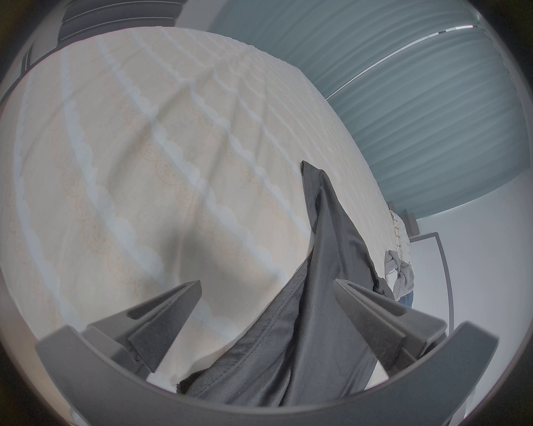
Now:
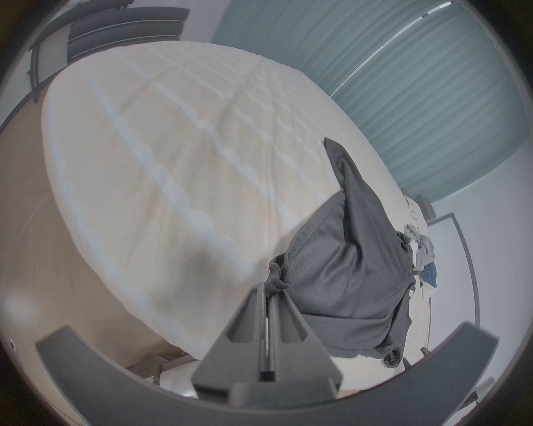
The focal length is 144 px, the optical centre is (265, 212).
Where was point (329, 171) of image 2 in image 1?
[300, 216]
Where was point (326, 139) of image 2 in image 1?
[304, 163]
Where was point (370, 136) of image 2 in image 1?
[363, 145]
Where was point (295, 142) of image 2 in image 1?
[251, 177]
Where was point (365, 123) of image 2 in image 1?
[359, 131]
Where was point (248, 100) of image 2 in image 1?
[189, 110]
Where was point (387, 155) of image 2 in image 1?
[377, 167]
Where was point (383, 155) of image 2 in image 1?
[374, 166]
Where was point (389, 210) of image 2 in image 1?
[372, 241]
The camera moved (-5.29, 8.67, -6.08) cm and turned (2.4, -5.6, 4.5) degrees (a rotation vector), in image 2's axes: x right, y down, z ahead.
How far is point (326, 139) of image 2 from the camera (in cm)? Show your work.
Same point in image 1: (304, 163)
Lens distortion: too large to triangulate
Depth by eye ≈ 29.0 cm
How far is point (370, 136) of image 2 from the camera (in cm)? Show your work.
Same point in image 1: (363, 145)
Lens distortion: too large to triangulate
Depth by eye ≈ 113.3 cm
